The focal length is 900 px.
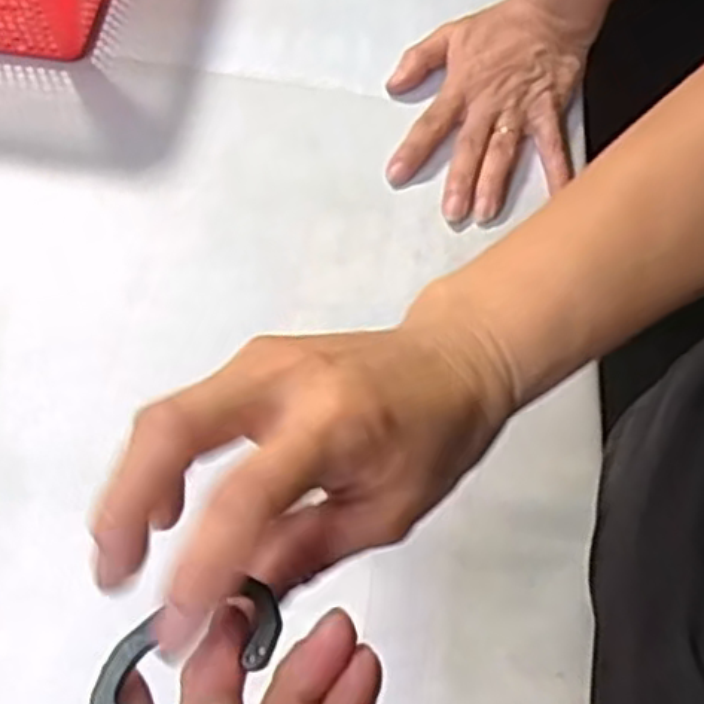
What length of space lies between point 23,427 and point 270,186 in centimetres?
20.5

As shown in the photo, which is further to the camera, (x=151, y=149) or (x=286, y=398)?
(x=151, y=149)

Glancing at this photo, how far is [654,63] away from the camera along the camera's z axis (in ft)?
1.877

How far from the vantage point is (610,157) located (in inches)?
12.77

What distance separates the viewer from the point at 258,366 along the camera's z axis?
0.261 metres

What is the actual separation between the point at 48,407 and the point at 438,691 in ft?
0.776

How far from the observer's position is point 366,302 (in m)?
0.520

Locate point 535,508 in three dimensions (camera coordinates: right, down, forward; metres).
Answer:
(0.087, 0.074, 0.465)

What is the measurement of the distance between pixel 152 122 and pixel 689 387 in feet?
1.152

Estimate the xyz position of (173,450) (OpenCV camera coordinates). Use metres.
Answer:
(-0.046, 0.025, 0.232)

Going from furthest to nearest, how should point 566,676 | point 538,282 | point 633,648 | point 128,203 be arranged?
point 128,203 > point 566,676 > point 633,648 > point 538,282

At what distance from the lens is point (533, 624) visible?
1.472 feet

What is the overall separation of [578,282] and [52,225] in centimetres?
33.0

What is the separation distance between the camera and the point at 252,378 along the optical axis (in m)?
0.252

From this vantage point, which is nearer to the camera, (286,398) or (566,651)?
(286,398)

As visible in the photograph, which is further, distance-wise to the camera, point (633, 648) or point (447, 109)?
point (447, 109)

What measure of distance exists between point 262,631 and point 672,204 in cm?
18.2

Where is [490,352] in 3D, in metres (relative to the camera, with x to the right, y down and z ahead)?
(0.042, -0.001, 0.291)

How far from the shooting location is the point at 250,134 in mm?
557

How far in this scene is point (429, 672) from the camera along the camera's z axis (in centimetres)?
43.2

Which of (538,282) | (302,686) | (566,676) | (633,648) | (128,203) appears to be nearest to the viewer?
(302,686)

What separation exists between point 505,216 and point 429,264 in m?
0.058

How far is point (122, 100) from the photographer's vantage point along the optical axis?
0.562 metres
